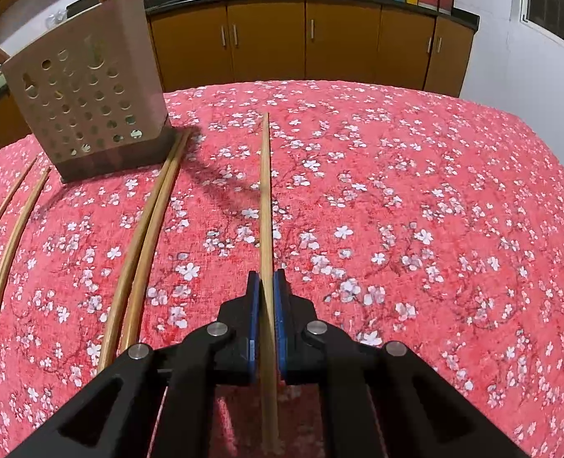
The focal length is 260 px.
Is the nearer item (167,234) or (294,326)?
(294,326)

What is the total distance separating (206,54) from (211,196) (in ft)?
4.038

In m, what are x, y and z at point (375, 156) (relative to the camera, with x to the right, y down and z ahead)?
(0.079, -0.060, 0.200)

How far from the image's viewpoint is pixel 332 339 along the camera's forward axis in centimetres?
7.2

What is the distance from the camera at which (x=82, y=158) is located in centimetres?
17.4

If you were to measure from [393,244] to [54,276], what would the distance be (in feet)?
0.758

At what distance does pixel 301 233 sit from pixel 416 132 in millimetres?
184

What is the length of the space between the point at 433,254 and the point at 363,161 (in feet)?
0.307

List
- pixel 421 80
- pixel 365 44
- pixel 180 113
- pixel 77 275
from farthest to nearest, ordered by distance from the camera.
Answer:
1. pixel 421 80
2. pixel 365 44
3. pixel 180 113
4. pixel 77 275

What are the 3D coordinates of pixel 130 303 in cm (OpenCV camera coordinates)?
(-8.3, 4.2, 12.0)

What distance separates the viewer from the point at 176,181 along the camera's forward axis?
180mm

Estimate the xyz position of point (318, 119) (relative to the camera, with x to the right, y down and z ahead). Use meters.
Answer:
(0.037, -0.107, 0.235)

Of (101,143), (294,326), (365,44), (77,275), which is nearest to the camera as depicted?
(294,326)

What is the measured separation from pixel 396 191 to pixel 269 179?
95mm

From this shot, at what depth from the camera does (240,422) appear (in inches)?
3.51

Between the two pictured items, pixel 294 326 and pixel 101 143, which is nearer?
pixel 294 326

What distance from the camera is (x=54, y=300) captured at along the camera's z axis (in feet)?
0.377

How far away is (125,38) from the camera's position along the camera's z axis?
0.108 m

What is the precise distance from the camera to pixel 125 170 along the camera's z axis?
19.2 centimetres

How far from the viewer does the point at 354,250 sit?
145 millimetres

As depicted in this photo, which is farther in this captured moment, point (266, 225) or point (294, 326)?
point (266, 225)

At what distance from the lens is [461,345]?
0.104 metres

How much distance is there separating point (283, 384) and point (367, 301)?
0.059m
